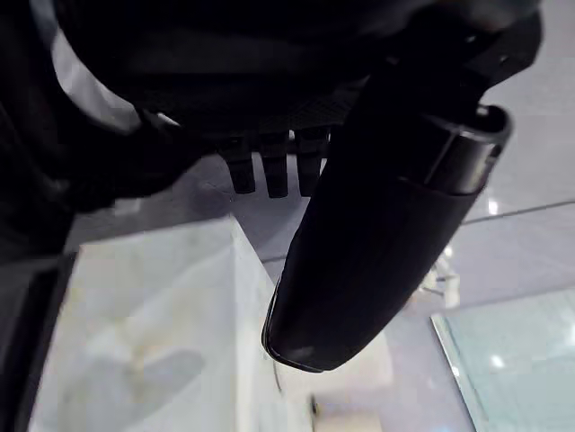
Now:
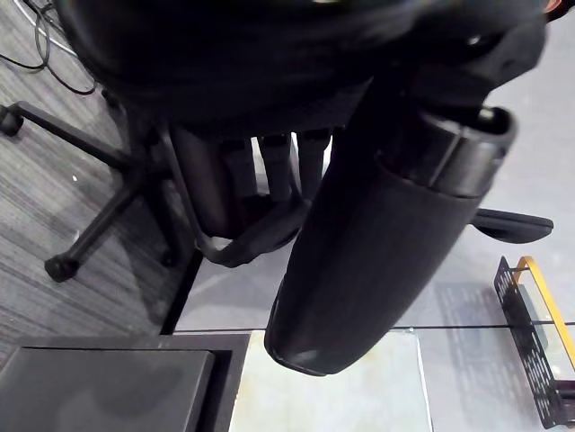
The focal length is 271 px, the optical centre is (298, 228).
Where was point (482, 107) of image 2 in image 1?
on the gripper
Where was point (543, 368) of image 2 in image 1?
hidden
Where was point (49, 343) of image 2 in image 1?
out of view
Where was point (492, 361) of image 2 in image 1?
hidden
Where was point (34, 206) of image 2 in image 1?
out of view
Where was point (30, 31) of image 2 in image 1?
out of view
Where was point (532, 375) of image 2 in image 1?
hidden
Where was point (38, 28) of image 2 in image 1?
out of view
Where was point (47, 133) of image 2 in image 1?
out of view
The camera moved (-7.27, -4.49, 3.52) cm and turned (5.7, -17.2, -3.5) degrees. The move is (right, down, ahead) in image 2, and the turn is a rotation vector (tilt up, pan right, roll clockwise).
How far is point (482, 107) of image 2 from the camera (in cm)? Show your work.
Match in image 1: it moves with the camera, so can't triangulate
Depth ≈ 4.6 cm
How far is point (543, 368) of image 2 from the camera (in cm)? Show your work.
Match in image 1: hidden, so can't triangulate
Depth ≈ 45.2 cm
